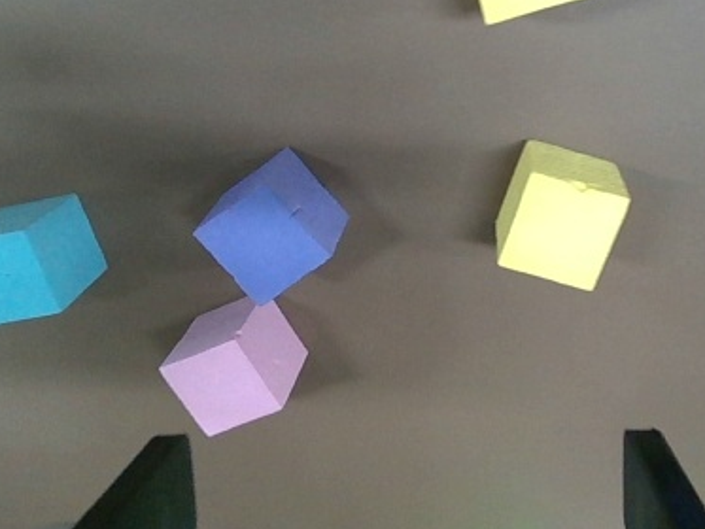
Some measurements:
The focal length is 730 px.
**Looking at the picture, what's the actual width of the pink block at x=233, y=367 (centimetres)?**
8.2 cm

